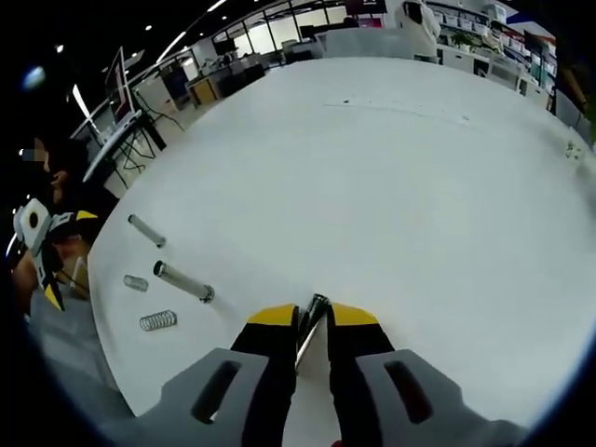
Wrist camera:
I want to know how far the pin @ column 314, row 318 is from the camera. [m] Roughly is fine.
The depth is 0.12 m.
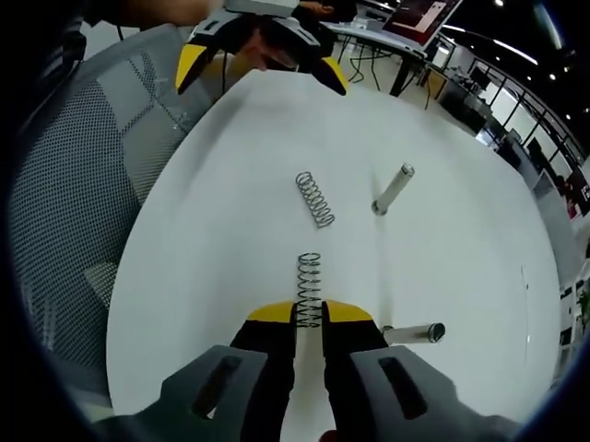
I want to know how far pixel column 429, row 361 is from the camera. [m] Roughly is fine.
The depth is 0.10 m.
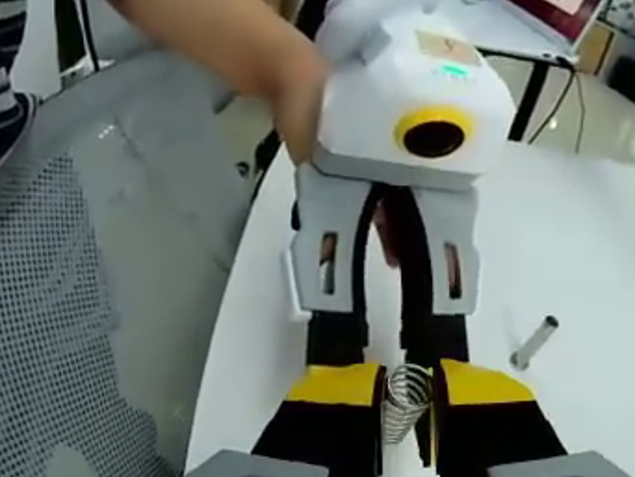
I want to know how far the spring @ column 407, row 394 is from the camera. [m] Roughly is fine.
The depth is 0.12 m.
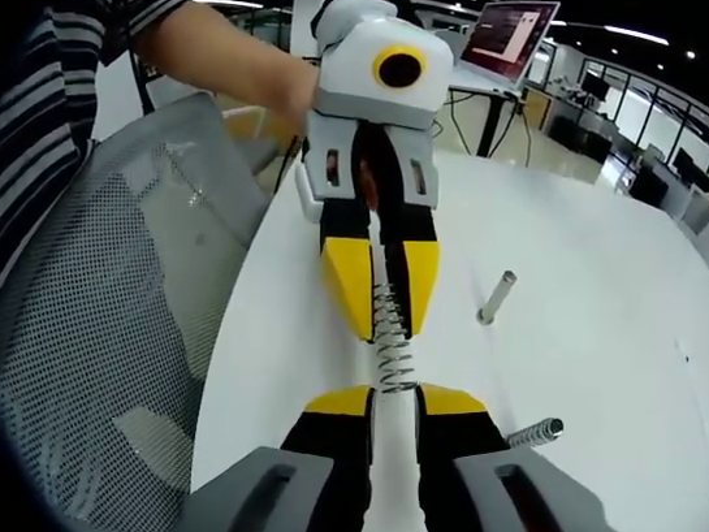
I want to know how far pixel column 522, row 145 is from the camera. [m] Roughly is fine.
The depth is 2.93 m.
